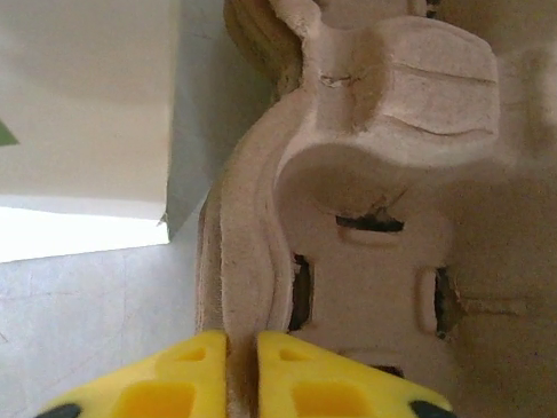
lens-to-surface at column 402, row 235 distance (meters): 0.146
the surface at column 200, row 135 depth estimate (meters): 0.169
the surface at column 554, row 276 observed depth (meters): 0.116
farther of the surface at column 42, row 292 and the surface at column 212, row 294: surface at column 42, row 292
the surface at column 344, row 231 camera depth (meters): 0.143
